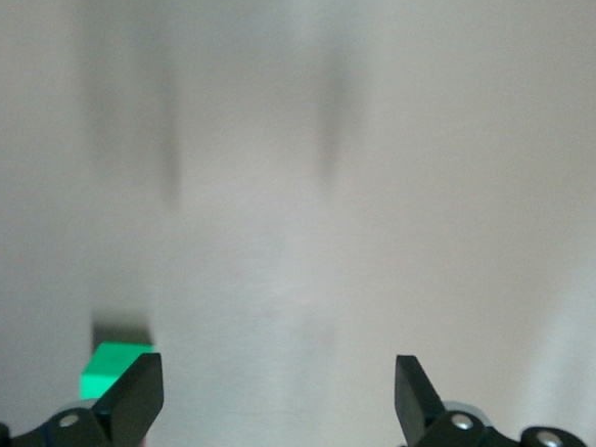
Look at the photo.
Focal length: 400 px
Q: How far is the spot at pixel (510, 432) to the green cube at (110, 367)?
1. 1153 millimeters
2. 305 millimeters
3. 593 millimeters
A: 2
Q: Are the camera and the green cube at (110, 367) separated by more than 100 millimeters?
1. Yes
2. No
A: 1
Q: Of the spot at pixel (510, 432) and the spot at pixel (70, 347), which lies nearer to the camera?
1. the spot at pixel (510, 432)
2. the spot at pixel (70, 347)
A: 2
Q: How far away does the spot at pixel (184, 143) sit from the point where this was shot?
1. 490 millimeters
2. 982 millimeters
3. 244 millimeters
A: 3
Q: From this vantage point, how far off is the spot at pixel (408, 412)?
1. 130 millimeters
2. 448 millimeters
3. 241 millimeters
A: 1
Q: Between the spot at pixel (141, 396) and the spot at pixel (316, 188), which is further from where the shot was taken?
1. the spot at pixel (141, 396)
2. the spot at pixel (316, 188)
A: 2
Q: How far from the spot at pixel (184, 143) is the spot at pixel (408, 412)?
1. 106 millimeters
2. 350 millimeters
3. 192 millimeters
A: 3
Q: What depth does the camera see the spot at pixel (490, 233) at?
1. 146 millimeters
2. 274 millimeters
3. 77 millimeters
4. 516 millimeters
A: 2
